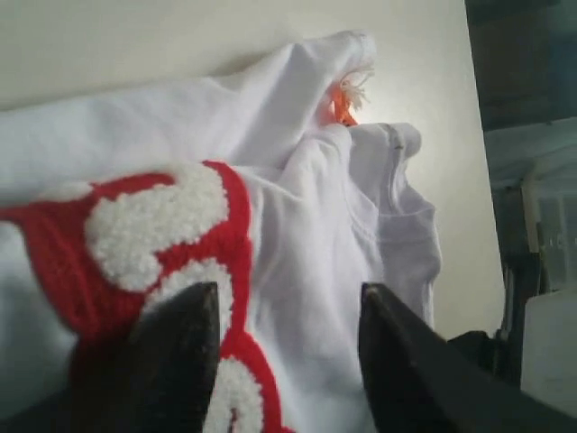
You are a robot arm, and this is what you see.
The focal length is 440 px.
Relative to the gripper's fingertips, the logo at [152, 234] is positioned 32 mm to the left, 28 mm up and 10 mm back.
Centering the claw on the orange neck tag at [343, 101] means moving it 30 mm to the right and 34 mm up.
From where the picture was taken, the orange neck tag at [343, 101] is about 249 mm away.
